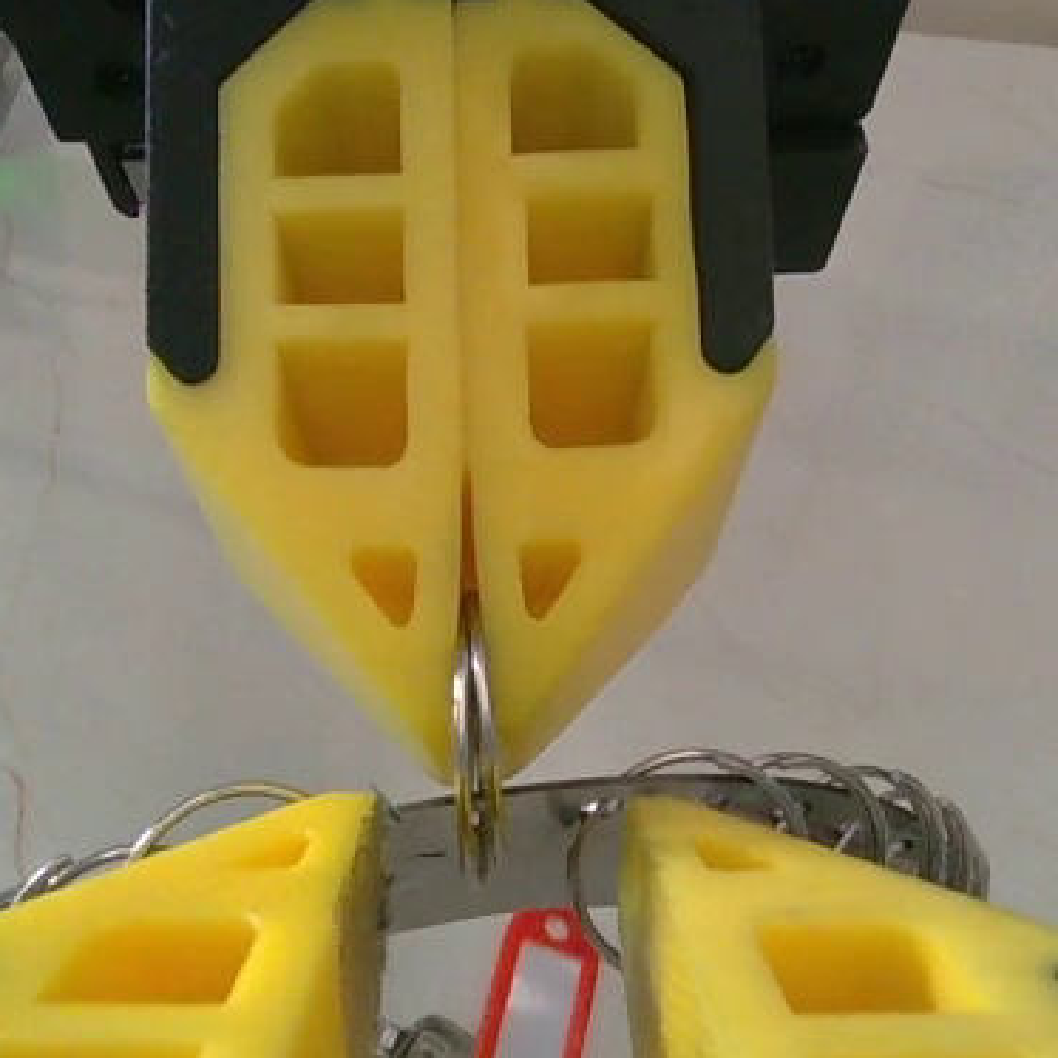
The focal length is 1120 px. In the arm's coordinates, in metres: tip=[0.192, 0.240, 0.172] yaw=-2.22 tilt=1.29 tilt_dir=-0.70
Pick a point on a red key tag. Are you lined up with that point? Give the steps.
Red key tag: at (543, 985)
Where the gripper would land if lowered straight down: (501, 846)
Gap right in the picture: about 0.036 m
Gap up in the picture: about 0.053 m, ignoring height (the point only appears below the landing spot because of the viewpoint)
Picture right, in the arm's axes = (cos(yaw), sin(yaw)) = (cos(-2.22), sin(-2.22)) = (-0.605, -0.797)
Picture up, in the arm's axes = (-sin(yaw), cos(yaw)) = (0.797, -0.605)
Move = gap right * picture right + gap up * picture up = 0.036 * (-0.605, -0.797) + 0.053 * (0.797, -0.605) = (0.020, -0.061) m
Goal = tip + move = (0.192, 0.240) + (0.020, -0.061) = (0.212, 0.179) m
Length of the move = sqrt(0.020^2 + (-0.061)^2) = 0.064 m
Lined up (within 0.02 m)? 0.064 >= 0.02, so no
